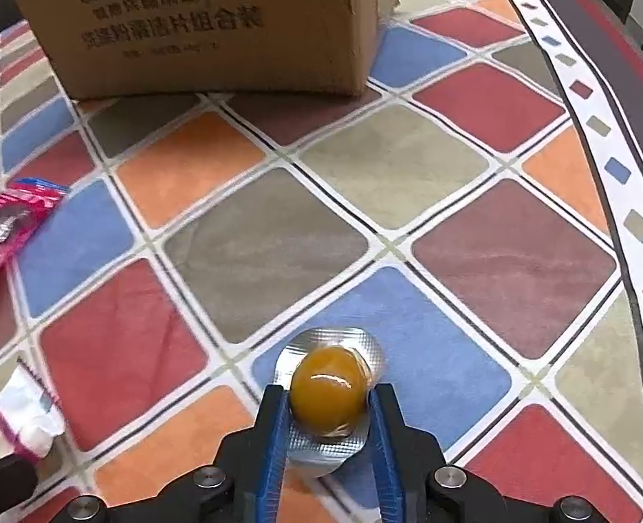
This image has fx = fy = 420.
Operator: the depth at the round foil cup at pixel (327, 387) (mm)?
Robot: 112 millimetres
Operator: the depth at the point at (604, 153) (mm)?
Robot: 185 millimetres
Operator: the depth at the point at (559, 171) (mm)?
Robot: 181 millimetres
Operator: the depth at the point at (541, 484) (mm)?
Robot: 110 millimetres
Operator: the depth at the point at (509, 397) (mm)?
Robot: 129 millimetres
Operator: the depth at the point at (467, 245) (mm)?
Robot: 164 millimetres
